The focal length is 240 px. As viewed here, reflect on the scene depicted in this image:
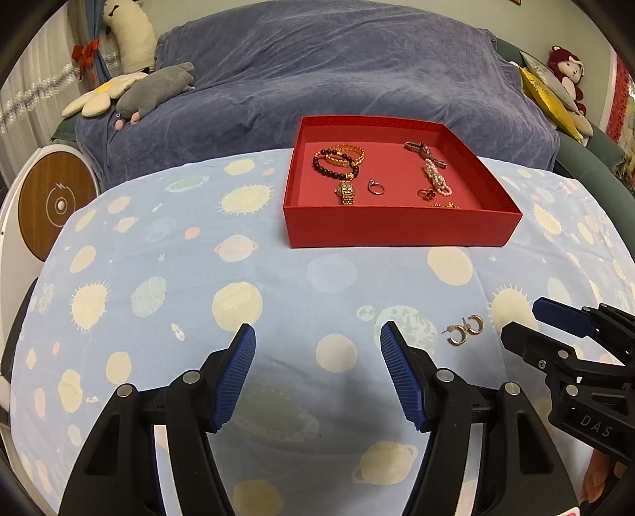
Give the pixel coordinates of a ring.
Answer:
(374,188)

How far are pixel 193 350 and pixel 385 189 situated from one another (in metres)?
0.269

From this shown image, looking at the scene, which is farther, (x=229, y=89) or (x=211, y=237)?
(x=229, y=89)

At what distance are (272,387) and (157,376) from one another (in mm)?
100

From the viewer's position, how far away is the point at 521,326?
0.105 m

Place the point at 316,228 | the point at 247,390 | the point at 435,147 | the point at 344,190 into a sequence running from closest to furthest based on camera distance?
the point at 247,390, the point at 316,228, the point at 344,190, the point at 435,147

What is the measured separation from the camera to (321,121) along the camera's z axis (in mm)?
342

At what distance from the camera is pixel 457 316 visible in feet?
0.594

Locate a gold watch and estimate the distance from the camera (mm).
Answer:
[345,191], 261 mm

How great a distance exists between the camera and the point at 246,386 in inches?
6.07

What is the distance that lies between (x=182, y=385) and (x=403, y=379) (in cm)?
7.9

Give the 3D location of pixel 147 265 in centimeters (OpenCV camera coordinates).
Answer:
(-19.0, -0.2, 22.6)

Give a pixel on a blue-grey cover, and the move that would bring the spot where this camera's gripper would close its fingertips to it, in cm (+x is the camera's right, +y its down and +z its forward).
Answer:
(336, 71), offset (7.5, -86.4, 67.0)

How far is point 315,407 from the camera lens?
5.72 inches

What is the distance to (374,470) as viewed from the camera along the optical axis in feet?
0.376

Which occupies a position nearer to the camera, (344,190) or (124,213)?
(344,190)

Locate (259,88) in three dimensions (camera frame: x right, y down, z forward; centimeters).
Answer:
(-22.2, -66.9, 72.4)

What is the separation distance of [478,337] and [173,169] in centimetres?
49.6

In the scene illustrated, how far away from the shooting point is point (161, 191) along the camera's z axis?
0.315 m

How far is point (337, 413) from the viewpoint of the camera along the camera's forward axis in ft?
0.465

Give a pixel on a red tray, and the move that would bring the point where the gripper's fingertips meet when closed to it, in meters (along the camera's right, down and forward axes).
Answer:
[397, 230], offset (0.070, -0.068, 0.081)
